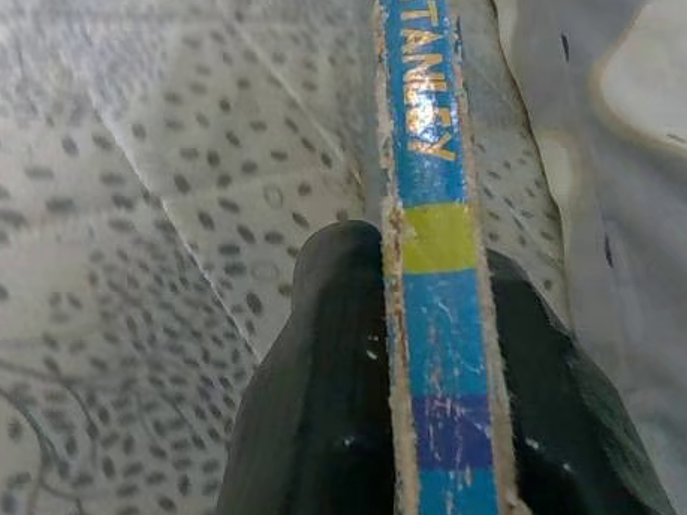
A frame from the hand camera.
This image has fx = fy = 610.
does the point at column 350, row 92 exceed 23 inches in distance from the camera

no

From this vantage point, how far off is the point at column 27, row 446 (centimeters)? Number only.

15.6

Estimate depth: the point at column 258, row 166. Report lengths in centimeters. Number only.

25.5

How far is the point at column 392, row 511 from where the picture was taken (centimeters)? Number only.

6.4

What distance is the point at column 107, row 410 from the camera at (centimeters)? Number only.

17.0

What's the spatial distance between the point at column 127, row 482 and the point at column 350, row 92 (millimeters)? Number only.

228

